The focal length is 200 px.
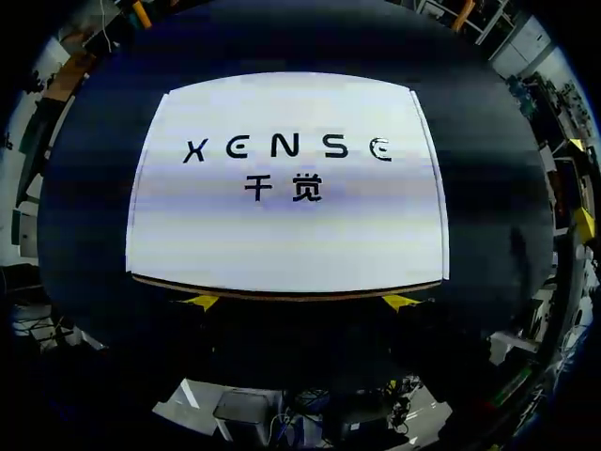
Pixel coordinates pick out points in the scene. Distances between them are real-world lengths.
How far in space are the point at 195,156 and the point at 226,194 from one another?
0.033 metres

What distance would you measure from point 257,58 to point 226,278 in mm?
214

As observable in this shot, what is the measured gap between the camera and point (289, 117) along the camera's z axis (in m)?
0.104

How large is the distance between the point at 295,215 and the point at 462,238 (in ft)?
0.493

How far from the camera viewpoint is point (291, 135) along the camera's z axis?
10.2cm

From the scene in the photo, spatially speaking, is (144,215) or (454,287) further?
(454,287)

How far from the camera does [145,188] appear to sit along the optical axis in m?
0.095

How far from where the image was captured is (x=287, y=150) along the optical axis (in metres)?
0.100

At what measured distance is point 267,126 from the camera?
0.103 meters

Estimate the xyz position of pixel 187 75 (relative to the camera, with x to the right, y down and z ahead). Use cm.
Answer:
(-13.2, -16.7, 15.4)

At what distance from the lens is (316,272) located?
0.090 m

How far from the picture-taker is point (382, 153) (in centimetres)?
10.1

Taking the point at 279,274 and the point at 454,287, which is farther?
the point at 454,287

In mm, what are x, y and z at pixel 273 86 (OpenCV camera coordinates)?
(-19, -88, 109)

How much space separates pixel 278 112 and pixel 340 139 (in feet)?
0.132

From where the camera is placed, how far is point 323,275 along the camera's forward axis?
0.294ft

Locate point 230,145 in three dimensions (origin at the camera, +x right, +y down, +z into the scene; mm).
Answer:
(-40, -42, 100)

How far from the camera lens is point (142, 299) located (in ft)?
0.388

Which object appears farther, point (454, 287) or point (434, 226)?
point (454, 287)

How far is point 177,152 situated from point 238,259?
0.077 m

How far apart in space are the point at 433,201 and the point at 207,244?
0.127 m
